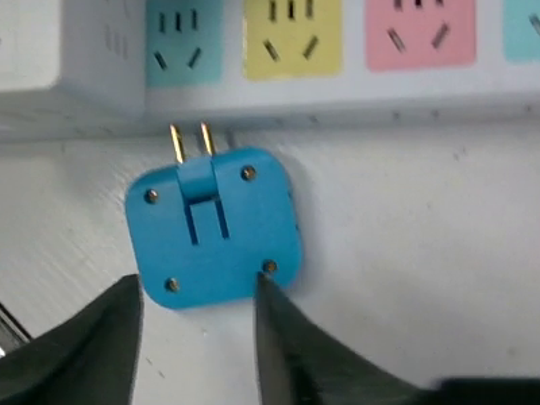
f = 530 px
Distance, the square blue plastic plug at (213, 227) to the white cube adapter at (2, 18) in cm? -> 9.9 cm
I want to know how far the square blue plastic plug at (213, 227) is from the camera. Report lengths in cm. -> 20.1 cm
Compared to 10 cm, is the square blue plastic plug at (213, 227) wider? -> no
